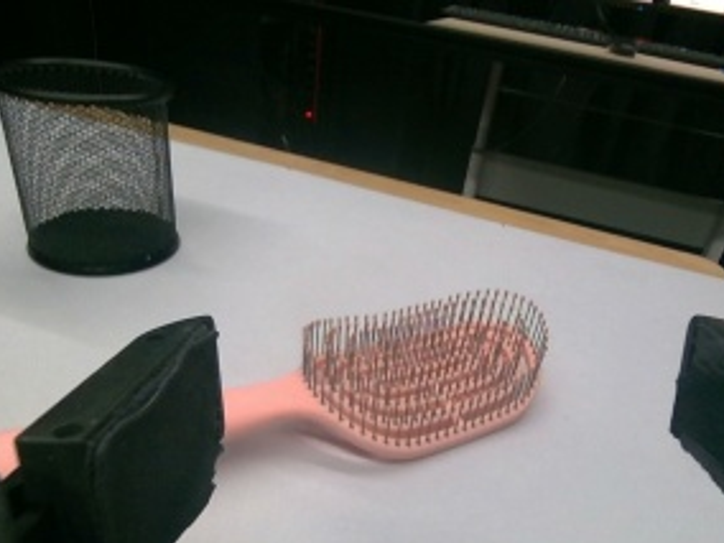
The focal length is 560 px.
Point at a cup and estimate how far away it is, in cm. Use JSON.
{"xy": [95, 164], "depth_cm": 27.9}
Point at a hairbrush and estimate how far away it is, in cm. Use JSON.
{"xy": [411, 373], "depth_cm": 26.0}
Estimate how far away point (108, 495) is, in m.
0.061
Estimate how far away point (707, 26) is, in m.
1.428
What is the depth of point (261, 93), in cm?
162.5
